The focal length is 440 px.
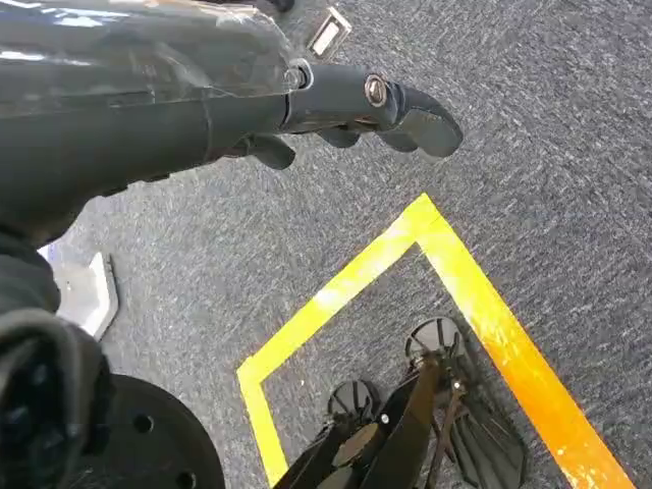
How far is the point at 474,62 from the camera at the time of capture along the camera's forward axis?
1.828 ft

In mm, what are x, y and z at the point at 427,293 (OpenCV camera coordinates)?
(130, 63, 552)

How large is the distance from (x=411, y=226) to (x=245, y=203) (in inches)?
15.03

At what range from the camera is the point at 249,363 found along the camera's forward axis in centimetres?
76.5

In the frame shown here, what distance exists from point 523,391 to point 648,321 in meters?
0.14

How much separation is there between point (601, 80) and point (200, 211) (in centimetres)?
76.2

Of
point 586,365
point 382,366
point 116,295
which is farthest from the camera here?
point 116,295

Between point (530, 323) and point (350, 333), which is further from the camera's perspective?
point (350, 333)

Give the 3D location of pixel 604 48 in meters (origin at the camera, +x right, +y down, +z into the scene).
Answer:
(0.303, -0.214, 0.452)

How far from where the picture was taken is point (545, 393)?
434 mm

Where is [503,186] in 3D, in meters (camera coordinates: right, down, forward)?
(0.210, -0.068, 0.502)

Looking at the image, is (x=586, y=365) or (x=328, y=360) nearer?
(x=586, y=365)

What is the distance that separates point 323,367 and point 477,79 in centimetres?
45.4

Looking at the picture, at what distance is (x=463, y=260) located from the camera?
1.714ft

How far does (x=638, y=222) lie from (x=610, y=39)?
0.21 meters

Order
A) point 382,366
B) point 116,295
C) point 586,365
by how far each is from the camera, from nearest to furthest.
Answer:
point 586,365
point 382,366
point 116,295

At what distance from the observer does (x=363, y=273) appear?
627mm

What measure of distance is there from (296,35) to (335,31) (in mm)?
105

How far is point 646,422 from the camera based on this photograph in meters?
0.37

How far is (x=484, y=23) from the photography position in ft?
1.82

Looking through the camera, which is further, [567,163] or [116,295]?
[116,295]

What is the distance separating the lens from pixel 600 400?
0.40 metres

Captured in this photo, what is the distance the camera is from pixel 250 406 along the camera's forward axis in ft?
2.44
